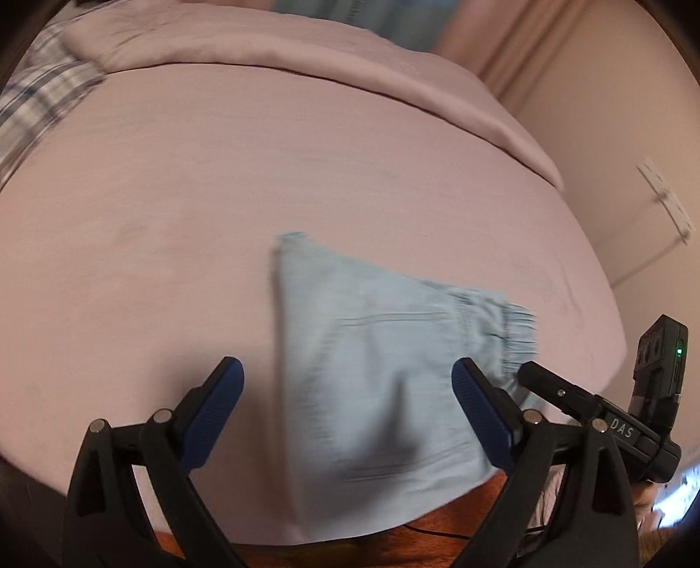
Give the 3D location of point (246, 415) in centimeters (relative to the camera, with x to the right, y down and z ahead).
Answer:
(-6.4, 7.8, 13.8)

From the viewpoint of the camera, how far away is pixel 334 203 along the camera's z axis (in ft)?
0.843

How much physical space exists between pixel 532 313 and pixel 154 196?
44.6 centimetres

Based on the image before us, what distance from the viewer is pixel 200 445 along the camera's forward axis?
0.205 ft

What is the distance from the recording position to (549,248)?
0.430 m

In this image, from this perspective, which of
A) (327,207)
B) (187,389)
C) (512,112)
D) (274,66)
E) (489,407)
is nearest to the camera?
(489,407)

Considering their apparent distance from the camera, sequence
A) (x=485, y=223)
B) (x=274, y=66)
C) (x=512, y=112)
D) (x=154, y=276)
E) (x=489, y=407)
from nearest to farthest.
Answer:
(x=489, y=407)
(x=154, y=276)
(x=485, y=223)
(x=274, y=66)
(x=512, y=112)

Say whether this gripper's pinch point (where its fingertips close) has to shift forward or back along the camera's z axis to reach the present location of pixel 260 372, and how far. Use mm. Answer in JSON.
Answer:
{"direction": "forward", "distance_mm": 25}

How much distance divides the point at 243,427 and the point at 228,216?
16.6cm

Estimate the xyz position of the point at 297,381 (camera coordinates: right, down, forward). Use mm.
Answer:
(-32, 55, 145)

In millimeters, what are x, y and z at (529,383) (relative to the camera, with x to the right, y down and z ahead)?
(156, 87, 189)

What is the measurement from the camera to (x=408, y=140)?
1.349 feet

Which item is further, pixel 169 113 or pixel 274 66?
pixel 274 66

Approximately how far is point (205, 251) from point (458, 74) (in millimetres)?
1334

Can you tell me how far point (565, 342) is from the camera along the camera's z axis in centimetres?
29.6

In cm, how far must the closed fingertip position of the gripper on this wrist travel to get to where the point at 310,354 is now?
3.5

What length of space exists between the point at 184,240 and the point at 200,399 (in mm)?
154

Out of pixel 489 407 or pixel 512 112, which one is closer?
pixel 489 407

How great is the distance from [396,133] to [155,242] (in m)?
0.405

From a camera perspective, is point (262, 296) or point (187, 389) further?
point (262, 296)

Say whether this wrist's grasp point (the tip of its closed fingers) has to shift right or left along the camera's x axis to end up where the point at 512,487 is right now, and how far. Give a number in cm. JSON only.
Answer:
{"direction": "right", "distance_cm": 3.6}

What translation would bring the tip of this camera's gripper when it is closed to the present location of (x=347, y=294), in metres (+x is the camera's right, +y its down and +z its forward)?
(-0.004, -0.028, 0.051)

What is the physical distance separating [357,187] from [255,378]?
221 mm

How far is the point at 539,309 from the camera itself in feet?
0.996

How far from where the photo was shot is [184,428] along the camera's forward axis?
2.32 inches

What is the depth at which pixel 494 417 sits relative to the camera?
71 mm

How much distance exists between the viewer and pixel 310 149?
295 millimetres
